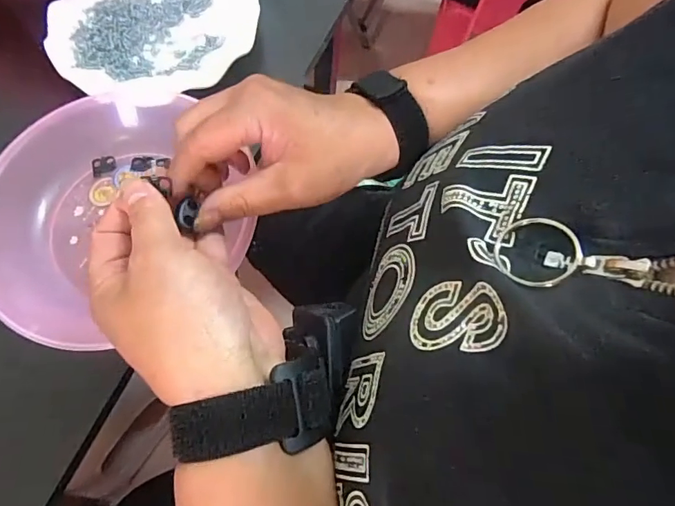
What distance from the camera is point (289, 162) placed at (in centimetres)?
25.2

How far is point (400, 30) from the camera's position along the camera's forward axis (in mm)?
1319

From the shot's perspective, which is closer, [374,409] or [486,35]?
[374,409]

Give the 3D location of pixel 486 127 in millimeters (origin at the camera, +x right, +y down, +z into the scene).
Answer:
(77, -67, 253)

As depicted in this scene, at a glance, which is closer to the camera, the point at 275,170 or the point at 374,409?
the point at 374,409

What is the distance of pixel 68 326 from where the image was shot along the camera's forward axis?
0.956ft

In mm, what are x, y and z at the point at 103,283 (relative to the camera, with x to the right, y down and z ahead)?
(-114, 14, 223)

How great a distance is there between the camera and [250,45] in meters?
0.386

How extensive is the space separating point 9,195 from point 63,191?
0.036 metres

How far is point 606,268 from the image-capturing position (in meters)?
0.173

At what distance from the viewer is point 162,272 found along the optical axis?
0.200m

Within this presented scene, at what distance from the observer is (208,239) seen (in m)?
0.269

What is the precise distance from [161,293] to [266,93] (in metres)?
0.115

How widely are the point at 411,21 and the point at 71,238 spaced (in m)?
1.243

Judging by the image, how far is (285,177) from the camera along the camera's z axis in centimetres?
25.3

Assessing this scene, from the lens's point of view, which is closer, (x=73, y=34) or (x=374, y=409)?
(x=374, y=409)

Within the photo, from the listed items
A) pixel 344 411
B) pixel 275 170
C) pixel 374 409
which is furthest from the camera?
pixel 275 170

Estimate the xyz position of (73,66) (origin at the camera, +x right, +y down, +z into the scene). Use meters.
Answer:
(-0.225, -0.159, 0.371)

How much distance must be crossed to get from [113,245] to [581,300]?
21.0 centimetres

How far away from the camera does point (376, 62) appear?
1.340 m

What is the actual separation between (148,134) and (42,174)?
8.3 cm

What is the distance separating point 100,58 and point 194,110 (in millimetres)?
195

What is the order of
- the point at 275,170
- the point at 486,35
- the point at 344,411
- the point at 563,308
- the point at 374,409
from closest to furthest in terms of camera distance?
the point at 563,308, the point at 374,409, the point at 344,411, the point at 275,170, the point at 486,35
